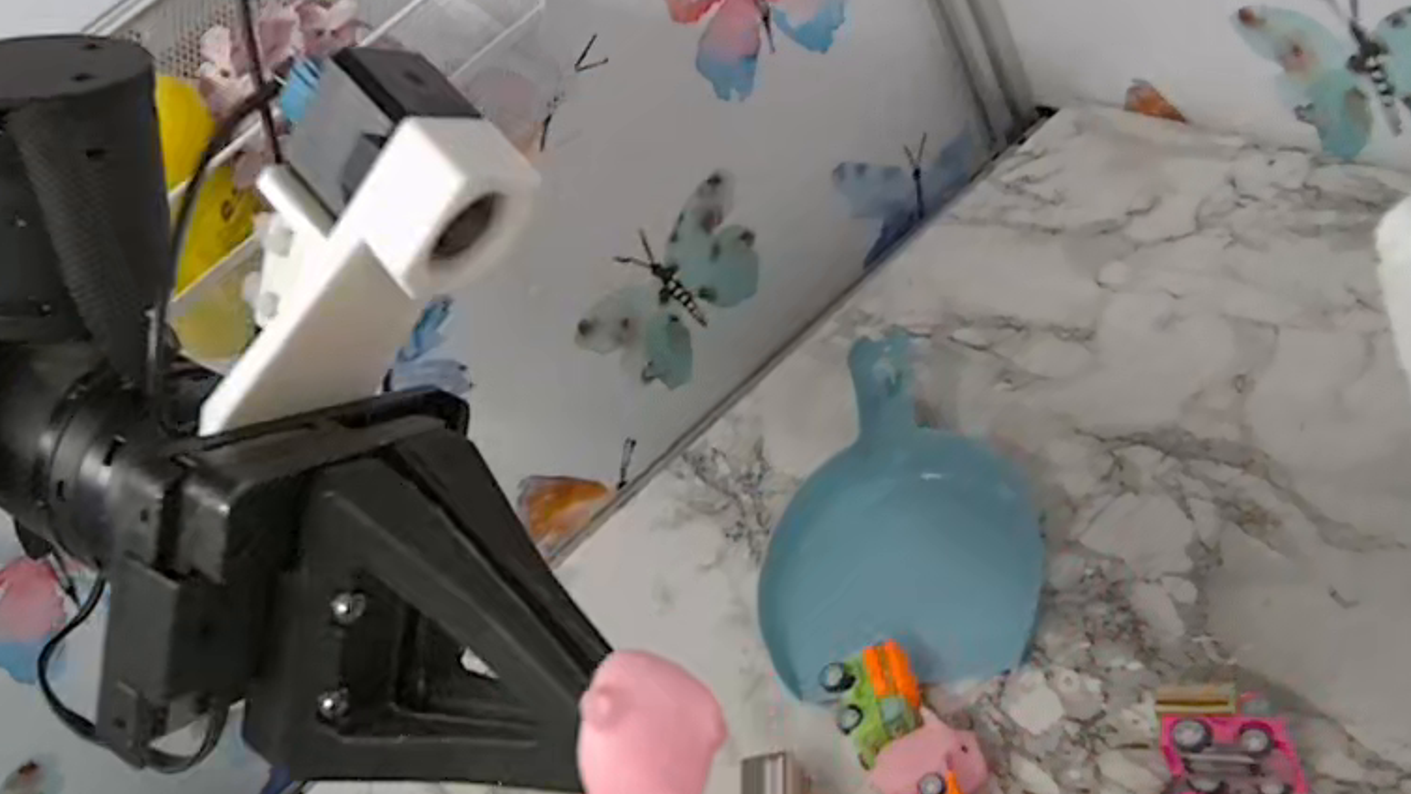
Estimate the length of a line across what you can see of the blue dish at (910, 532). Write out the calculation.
Physical size ≈ 12.8 cm
Opposite edges: (780, 525), (1029, 496)
Size in the image = √((1029 - 780)² + (525 - 496)²) = 251 px
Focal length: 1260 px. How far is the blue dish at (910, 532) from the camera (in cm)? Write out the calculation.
Distance from the camera = focal length × physical size / size in the image = 1260 × 12.8 / 251 = 64.3 cm
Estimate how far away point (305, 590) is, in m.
0.25
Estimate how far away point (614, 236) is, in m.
0.84
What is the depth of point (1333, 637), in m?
0.51
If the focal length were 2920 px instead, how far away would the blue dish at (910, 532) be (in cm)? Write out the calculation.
Distance from the camera = focal length × physical size / size in the image = 2920 × 12.8 / 251 = 148.9 cm
